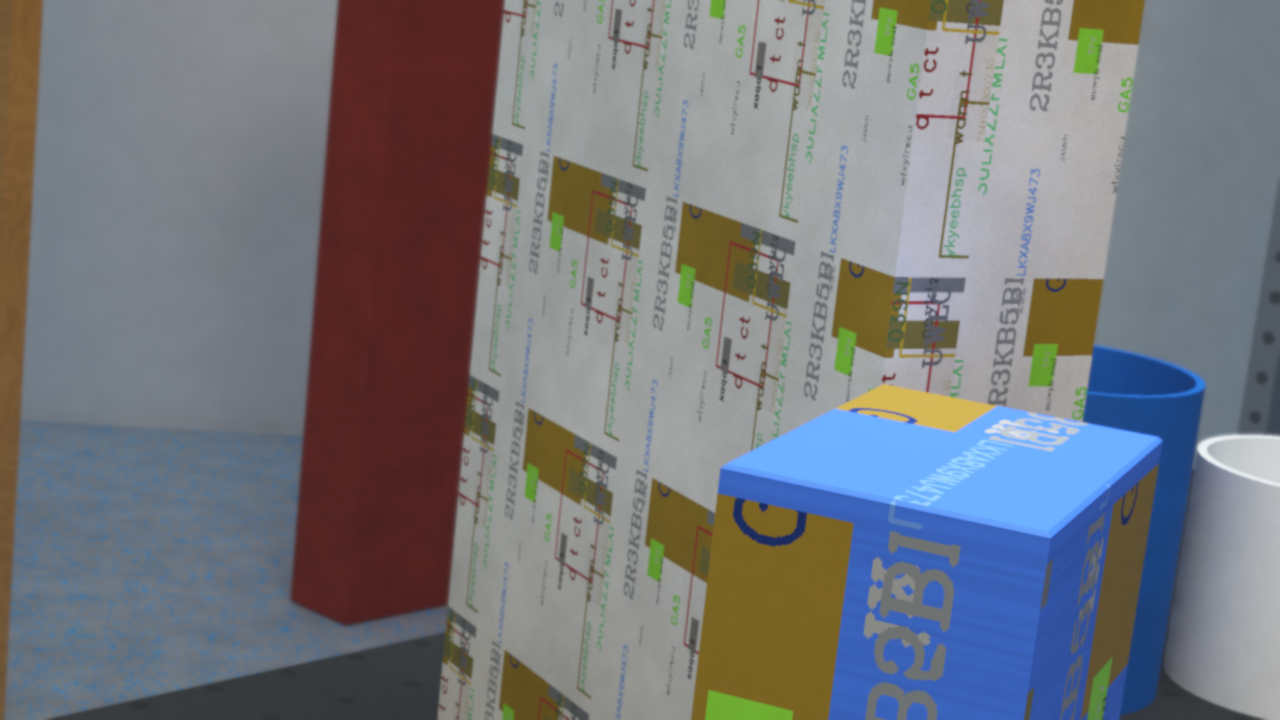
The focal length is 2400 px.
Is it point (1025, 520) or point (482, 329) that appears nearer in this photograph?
point (1025, 520)

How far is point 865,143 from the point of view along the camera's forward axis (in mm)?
523

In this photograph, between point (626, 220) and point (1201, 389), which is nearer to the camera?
point (626, 220)

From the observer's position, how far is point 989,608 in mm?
412

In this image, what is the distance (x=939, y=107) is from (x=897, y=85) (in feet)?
0.034

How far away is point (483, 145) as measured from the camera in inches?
120.48

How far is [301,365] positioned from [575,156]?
132.67 inches

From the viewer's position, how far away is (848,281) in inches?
20.85

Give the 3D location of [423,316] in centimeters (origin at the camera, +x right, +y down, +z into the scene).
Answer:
(-27.5, -5.5, 305.0)

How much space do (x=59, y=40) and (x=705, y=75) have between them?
3354mm

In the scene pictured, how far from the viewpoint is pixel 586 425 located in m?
0.637

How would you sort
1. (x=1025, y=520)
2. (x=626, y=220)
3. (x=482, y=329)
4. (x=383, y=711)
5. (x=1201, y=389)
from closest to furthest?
(x=1025, y=520), (x=626, y=220), (x=482, y=329), (x=383, y=711), (x=1201, y=389)

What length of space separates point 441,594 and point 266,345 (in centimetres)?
90.4

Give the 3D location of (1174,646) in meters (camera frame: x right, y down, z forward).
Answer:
(0.191, 0.102, 0.858)

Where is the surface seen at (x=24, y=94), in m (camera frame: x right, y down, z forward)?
(-0.609, -0.263, 2.380)

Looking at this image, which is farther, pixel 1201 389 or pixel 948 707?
pixel 1201 389

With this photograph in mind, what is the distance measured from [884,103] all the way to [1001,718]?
6.15 inches

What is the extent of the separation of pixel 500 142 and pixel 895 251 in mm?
194

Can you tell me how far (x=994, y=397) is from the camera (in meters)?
0.535

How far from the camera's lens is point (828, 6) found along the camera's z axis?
0.535m

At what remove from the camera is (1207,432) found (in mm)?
4306

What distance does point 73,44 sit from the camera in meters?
3.782

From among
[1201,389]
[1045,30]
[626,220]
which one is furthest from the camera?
[1201,389]
